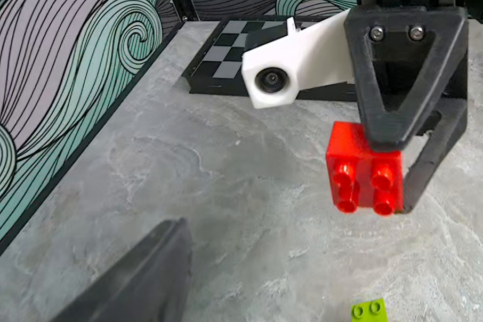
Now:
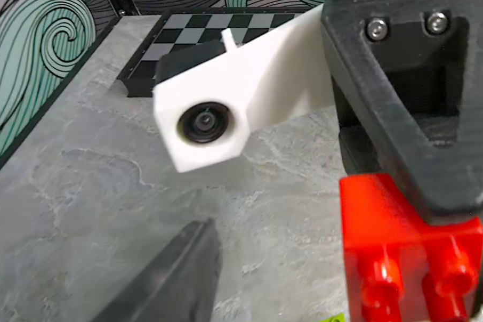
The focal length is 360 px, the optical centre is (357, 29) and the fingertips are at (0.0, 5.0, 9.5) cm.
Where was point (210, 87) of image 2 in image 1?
[275, 57]
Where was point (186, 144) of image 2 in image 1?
[260, 92]
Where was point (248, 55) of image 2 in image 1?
[299, 39]
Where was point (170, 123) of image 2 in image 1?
[250, 77]
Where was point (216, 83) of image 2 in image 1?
[279, 56]
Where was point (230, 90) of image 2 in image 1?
[287, 61]
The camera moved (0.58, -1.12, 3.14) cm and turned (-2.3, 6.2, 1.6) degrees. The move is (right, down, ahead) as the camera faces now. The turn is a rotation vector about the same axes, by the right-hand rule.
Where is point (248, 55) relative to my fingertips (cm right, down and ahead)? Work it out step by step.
In image 1: (299, 39)
Lens distortion: small
Corrected for the turn = (299, 39) rotated by (2.3, -6.2, -1.6) degrees = (258, 27)
Shift in y = 27 - 55 = -28 px
Pixels from centre = 27 - 29 = -2 px
Depth = (focal length × move down - pixels from centre × move ahead) / shift = (360 × (-1.12) - (-2) × 3.14) / (-28) = (-403.2 - (-6.28)) / (-28) = -396.92 / (-28) = 14.2 cm
Right of the camera = (x - centre x) × depth / focal length = (248 - 357) × 14.2 / 360 = -4.3 cm
Down from the camera = (y - centre y) × depth / focal length = (55 - 29) × 14.2 / 360 = 1.0 cm
Offset = (right, down, depth) - fingertips = (-4.3, 1.0, 14.2) - (0.0, 5.0, 9.5) = (-4.3, -4.0, 4.7) cm
Would closing now pinch that exact spot? no
